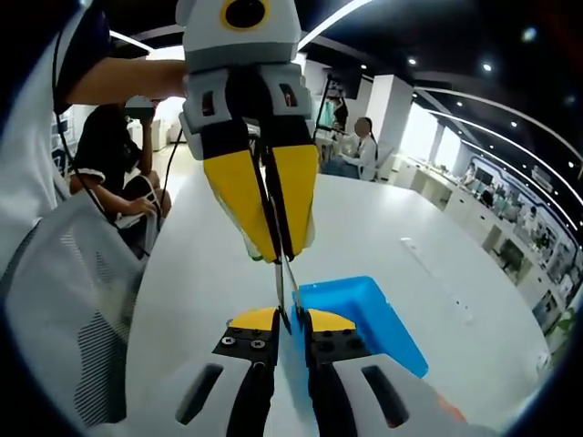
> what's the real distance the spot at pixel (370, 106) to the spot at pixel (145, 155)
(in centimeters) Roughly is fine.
approximately 440 centimeters
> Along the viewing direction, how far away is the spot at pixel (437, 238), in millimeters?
approximately 525 millimeters
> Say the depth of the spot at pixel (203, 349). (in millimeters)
approximately 169 millimeters
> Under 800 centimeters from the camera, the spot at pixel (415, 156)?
yes
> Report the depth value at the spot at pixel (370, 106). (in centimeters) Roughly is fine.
approximately 353 centimeters
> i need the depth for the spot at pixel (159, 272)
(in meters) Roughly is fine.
approximately 0.24 meters
